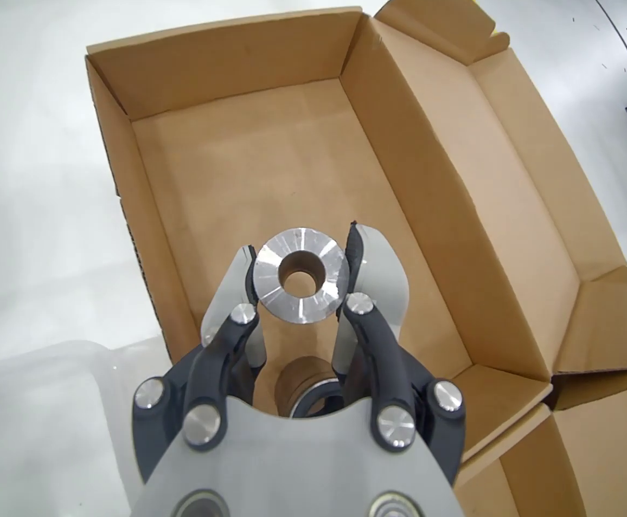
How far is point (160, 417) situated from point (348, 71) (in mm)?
294

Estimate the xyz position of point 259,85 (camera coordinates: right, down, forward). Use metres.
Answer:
(-0.051, -0.160, 0.228)

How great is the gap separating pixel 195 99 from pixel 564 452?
388 mm

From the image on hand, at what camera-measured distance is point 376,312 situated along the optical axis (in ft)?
0.28

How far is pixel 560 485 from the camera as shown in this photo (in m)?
0.17

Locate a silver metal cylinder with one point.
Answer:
[321, 296]

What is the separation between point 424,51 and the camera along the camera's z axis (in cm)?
23.8

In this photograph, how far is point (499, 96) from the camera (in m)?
0.31

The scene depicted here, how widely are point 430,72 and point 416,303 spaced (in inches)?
8.27

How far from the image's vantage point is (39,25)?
0.694ft

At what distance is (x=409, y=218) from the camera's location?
0.780 ft

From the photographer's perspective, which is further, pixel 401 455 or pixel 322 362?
pixel 322 362

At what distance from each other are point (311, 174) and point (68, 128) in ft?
0.69

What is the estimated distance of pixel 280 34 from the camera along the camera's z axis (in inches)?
7.48

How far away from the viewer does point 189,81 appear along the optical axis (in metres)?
0.20

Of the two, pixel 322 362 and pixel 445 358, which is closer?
pixel 322 362

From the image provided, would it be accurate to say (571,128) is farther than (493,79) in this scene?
Yes

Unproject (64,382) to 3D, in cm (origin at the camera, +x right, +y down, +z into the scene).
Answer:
(-17.2, 8.6, 16.9)
